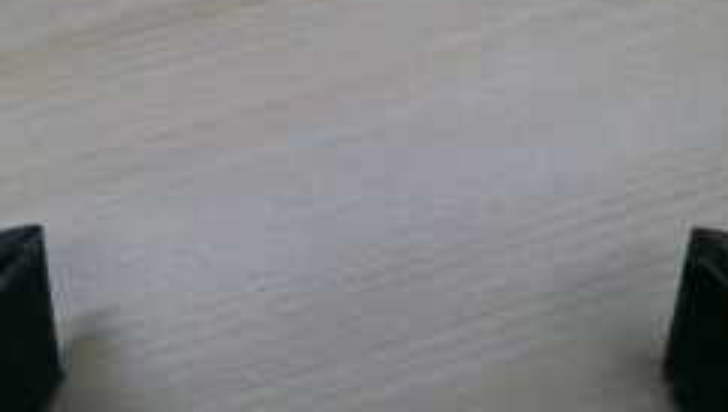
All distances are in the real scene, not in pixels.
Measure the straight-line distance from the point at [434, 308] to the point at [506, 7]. about 66 mm
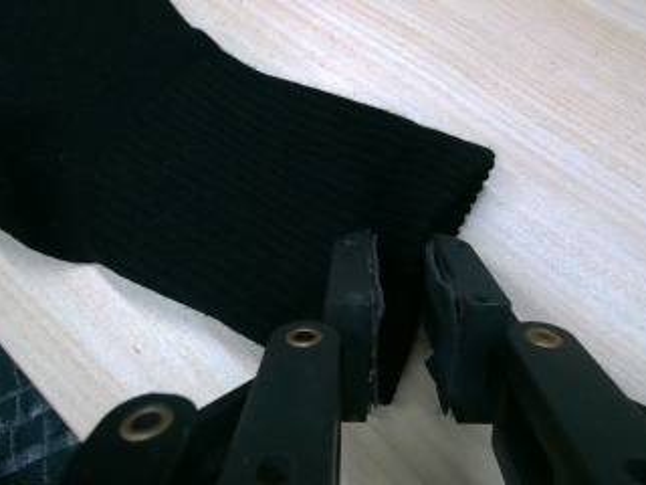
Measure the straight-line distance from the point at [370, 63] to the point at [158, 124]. about 66 mm
